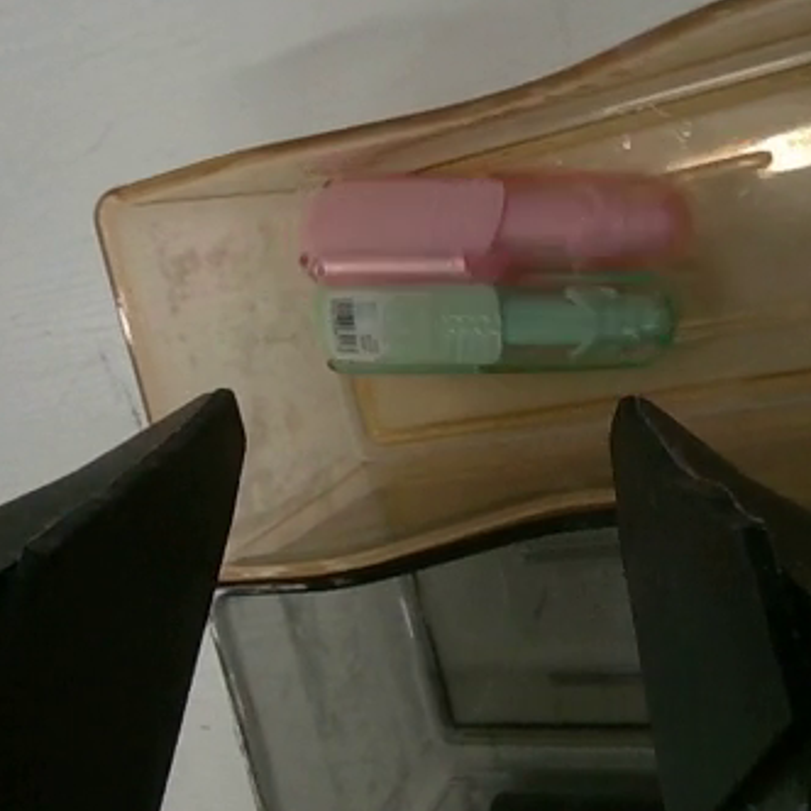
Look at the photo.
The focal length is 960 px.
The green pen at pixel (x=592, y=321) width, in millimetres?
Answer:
18 mm.
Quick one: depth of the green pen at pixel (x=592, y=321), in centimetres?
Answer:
20.4 cm.
